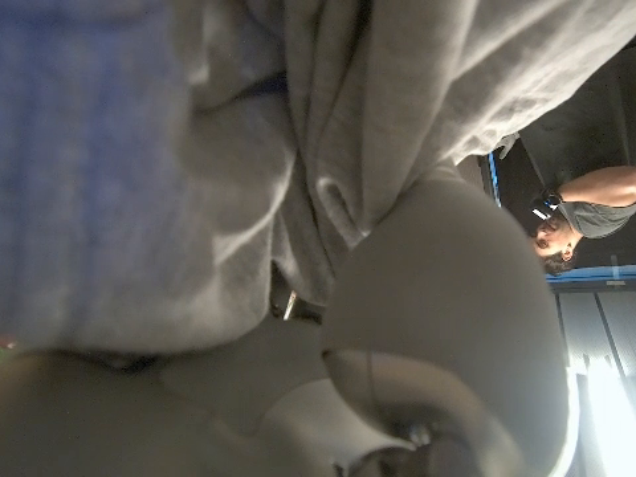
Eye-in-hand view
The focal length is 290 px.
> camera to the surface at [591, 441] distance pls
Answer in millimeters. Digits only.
1074
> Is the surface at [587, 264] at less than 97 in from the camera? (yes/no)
yes
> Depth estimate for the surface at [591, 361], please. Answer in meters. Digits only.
1.335
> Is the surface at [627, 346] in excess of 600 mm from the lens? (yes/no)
yes
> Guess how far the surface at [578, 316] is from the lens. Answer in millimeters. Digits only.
1592
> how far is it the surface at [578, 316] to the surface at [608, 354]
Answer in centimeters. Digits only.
30.0
